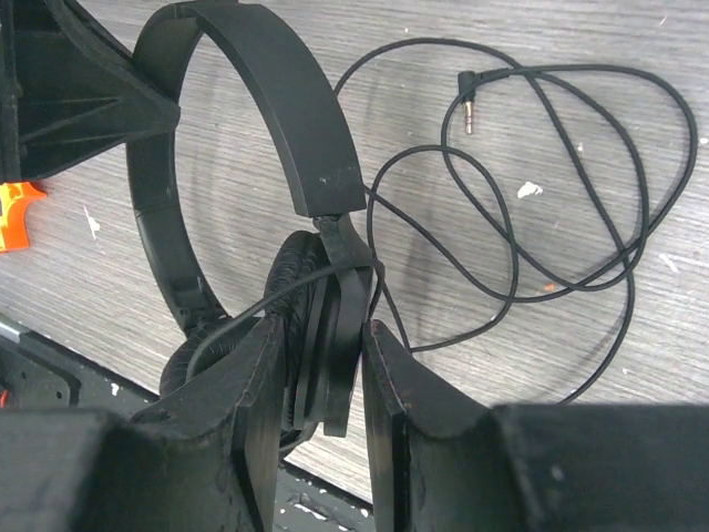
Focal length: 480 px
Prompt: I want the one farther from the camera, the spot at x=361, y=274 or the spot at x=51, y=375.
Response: The spot at x=51, y=375.

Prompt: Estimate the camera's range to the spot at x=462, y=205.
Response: 23.7 cm.

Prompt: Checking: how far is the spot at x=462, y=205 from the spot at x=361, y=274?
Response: 10.9 cm.

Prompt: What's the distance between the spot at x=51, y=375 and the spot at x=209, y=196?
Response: 19.5 cm.

